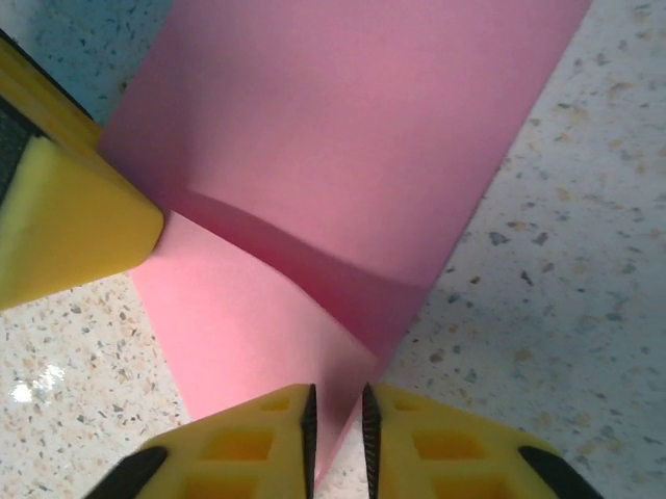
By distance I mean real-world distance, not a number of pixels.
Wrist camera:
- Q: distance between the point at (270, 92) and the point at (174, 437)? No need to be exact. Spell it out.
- four inches
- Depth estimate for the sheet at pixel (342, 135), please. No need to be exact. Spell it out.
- four inches
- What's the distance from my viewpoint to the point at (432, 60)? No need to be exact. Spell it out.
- four inches
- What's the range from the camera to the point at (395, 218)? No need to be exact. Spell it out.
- four inches
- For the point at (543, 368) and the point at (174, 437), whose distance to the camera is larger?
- the point at (543, 368)
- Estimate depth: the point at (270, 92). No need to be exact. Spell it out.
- five inches
